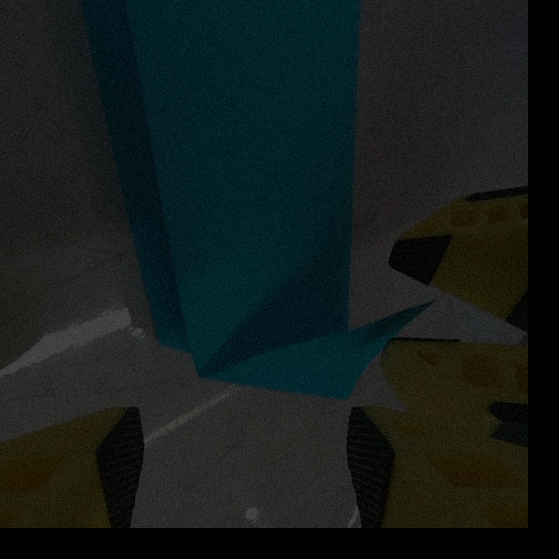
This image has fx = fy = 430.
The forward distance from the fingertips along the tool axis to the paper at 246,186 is 2.2 inches.
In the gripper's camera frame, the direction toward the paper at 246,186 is up.
